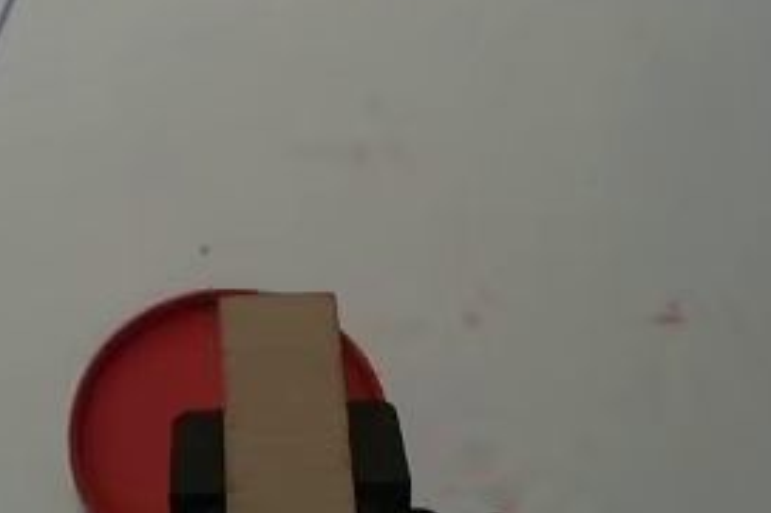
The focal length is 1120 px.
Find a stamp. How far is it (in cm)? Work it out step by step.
Pixel: (287, 409)
Opposite edges: (226, 474), (351, 469)
Size in pixels = sqrt((351 - 226)**2 + (474 - 469)**2) = 125 px
Real size ~ 1.7 cm
Distance from the camera = focal length * real size / size in pixels = 1120 * 1.7 / 125 = 15.2 cm
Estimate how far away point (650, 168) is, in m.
0.285
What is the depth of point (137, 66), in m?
0.296
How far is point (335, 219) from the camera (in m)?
0.271
